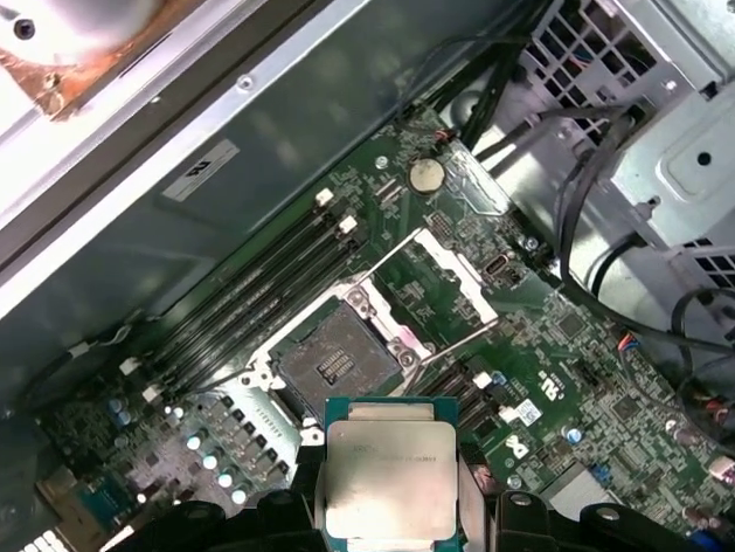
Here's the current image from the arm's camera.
[INFO] real distance point (679, 441) to point (399, 18): 278 millimetres
[INFO] front-most of the socket at (340, 363), point (143, 190): point (143, 190)
[INFO] point (290, 494) depth (from camera): 112 millimetres
[INFO] depth reading for point (278, 153): 205 millimetres
[INFO] distance camera to point (679, 441): 271 millimetres
[INFO] farthest of point (553, 475) and point (216, 128): point (553, 475)
